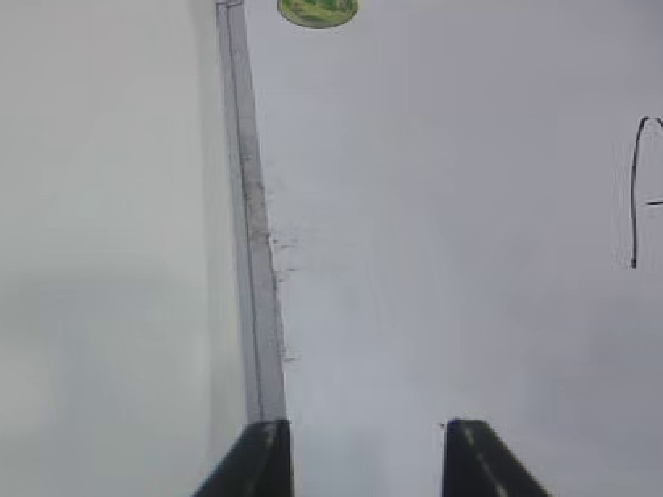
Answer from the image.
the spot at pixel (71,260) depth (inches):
15.9
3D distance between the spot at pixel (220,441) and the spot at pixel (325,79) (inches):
9.8
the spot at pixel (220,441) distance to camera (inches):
13.4
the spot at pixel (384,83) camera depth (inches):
19.6
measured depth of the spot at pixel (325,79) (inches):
19.6
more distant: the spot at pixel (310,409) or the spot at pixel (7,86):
spot at pixel (7,86)
